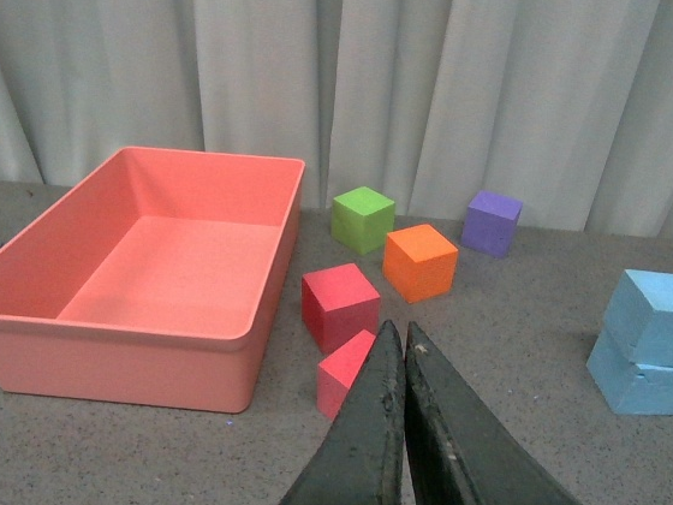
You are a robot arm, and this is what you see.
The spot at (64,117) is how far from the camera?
71 cm

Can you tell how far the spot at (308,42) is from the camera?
61 cm

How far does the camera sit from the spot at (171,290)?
55 cm

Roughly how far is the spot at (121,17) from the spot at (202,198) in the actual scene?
24 cm

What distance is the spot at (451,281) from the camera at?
56 cm

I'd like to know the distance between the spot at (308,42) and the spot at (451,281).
35 cm

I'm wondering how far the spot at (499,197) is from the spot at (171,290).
43 cm

